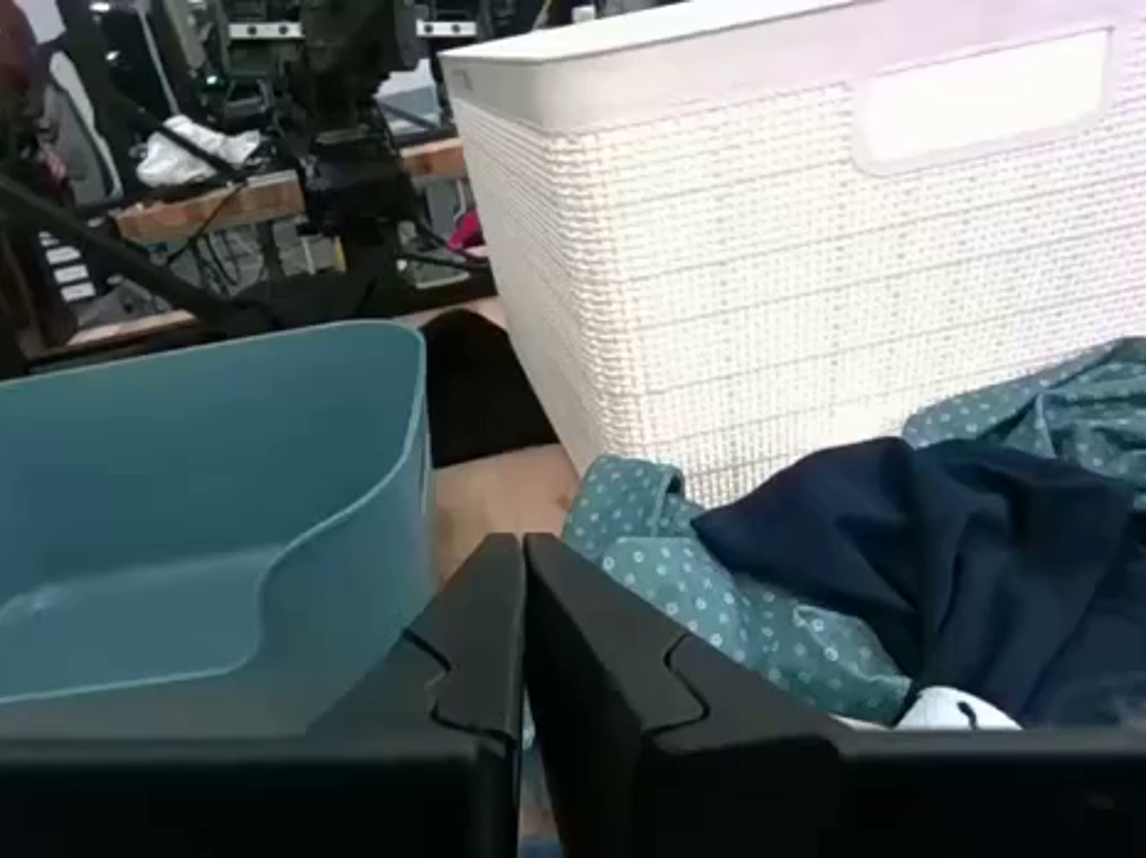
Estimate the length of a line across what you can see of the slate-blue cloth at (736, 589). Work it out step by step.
Actual size ≈ 13.3 cm
Edges: (584, 480), (900, 706)
Size in the image = √((900 − 584)² + (706 − 480)²) = 388 px
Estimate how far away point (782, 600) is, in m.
0.24
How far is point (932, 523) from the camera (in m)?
0.25
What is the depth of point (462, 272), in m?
0.77
